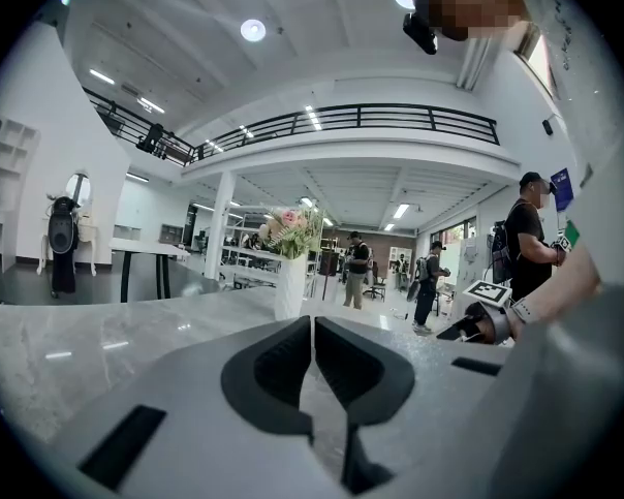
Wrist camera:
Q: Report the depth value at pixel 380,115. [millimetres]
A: Maybe 2016 millimetres.
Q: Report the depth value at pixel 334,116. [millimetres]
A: Maybe 2251 millimetres.
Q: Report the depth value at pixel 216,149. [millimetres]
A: Maybe 3439 millimetres.
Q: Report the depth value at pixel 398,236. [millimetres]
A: Maybe 5014 millimetres.
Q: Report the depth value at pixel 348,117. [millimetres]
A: Maybe 2197 millimetres.
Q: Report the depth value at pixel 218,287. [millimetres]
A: Maybe 2576 millimetres.
